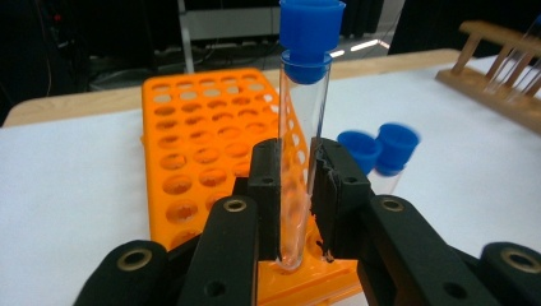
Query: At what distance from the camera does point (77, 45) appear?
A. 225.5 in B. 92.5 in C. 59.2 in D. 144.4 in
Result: C. 59.2 in
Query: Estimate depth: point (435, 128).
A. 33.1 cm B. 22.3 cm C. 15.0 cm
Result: A. 33.1 cm
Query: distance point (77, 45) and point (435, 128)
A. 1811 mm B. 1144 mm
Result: A. 1811 mm
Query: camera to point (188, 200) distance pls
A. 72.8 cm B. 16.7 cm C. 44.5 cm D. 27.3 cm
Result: B. 16.7 cm
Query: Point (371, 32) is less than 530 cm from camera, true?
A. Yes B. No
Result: A. Yes
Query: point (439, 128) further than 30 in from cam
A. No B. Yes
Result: A. No
